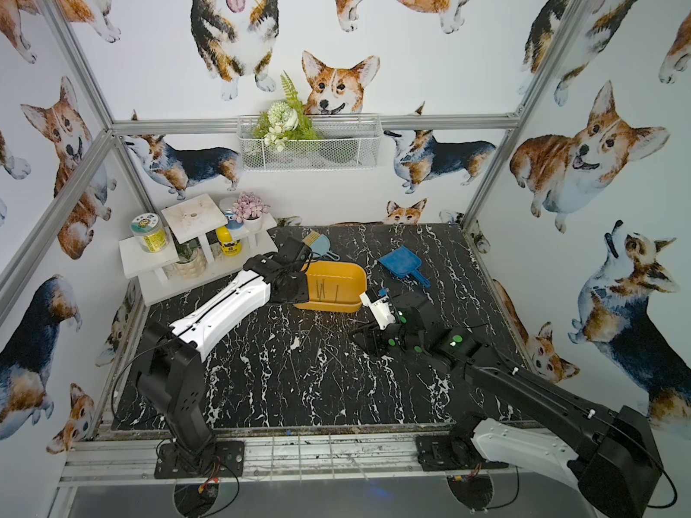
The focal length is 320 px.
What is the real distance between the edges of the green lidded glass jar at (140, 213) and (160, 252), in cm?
12.3
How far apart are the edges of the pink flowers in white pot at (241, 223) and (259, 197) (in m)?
0.09
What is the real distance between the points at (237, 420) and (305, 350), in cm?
25.2
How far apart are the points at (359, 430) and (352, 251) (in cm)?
58.3
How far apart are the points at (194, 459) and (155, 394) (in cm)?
24.9
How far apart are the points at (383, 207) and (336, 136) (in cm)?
38.2
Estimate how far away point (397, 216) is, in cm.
125.6
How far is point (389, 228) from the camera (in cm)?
124.8
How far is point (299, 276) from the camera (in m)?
0.78
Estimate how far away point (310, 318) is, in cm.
99.0
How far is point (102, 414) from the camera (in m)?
0.86
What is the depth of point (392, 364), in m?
0.90
